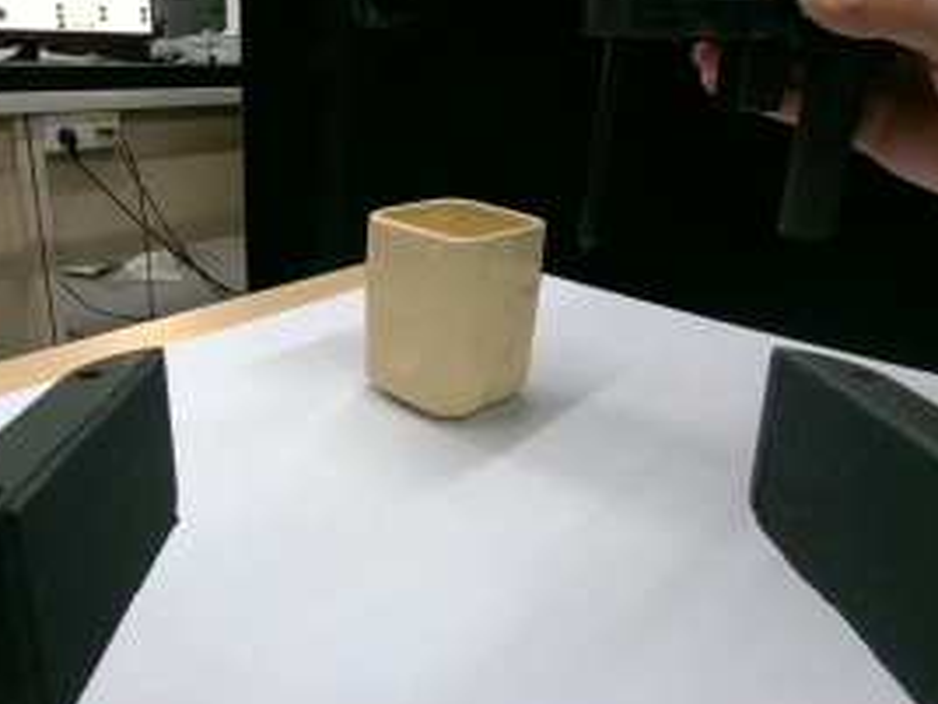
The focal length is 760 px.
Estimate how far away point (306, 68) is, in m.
1.466
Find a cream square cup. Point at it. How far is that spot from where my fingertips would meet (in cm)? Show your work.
Where the fingertips would meet: pixel (474, 379), depth ≈ 11.2 cm
Cream square cup: pixel (453, 306), depth ≈ 40.7 cm
Ahead = object depth − fingertip depth = 40.7 − 11.2 = 29.5 cm
Right of the fingertips ≈ 1.7 cm
Down from the fingertips ≈ -2.1 cm
Straight-line distance = √(ahead² + right² + down²) = √(29.5² + 1.7² + (-2.1)²) = 29.6 cm
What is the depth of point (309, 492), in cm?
36.5
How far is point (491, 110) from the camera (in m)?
1.324
